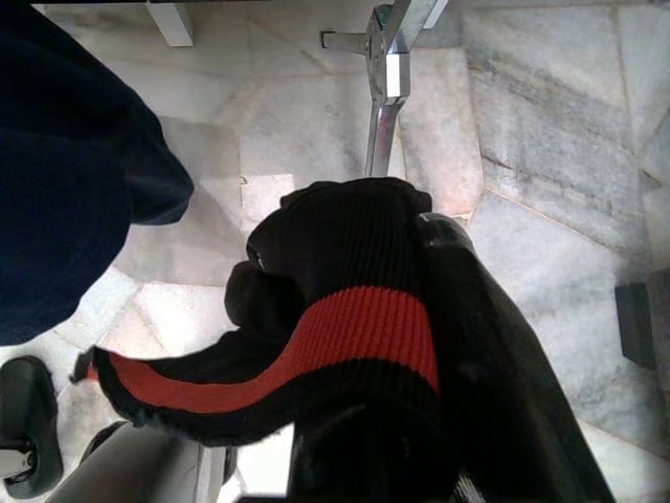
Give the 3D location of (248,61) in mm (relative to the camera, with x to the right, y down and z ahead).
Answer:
(-140, -300, 684)

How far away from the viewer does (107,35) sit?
667 mm

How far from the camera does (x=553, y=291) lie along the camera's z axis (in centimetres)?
73.5

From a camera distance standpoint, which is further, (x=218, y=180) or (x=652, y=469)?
(x=652, y=469)

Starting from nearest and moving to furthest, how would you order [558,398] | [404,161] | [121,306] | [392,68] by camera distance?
[558,398]
[392,68]
[121,306]
[404,161]

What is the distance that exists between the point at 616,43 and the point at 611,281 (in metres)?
0.423

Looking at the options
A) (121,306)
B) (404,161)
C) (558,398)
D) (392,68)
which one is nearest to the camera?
(558,398)

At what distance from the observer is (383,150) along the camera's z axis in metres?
0.492

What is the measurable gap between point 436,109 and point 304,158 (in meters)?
0.243

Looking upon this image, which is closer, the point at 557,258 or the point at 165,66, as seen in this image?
the point at 165,66

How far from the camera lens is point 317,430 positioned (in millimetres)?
70

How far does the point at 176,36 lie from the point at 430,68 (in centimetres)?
41.5

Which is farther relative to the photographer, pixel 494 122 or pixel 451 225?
pixel 494 122

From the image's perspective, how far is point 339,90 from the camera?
0.690 m

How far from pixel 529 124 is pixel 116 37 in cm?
69.9

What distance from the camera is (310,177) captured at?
0.683 meters

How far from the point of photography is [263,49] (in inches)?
27.03

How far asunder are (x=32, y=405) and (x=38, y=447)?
0.193 feet

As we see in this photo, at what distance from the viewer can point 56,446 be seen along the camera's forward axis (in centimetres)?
61.5

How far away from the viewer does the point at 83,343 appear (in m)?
0.633

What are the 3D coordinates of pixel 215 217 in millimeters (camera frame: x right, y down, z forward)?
(-189, -46, 668)

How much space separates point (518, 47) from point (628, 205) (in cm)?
34.5

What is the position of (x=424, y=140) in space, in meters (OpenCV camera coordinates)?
(0.151, -0.178, 0.716)
